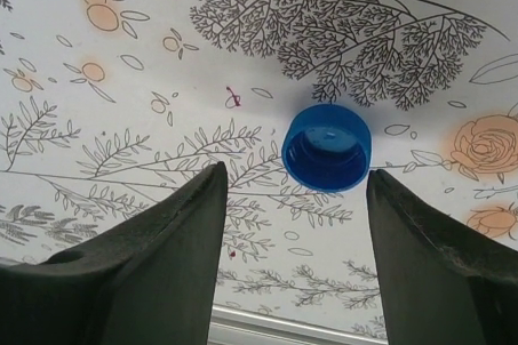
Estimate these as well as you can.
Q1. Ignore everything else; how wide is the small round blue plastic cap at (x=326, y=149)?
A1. Around 3.1 cm, I'd say.

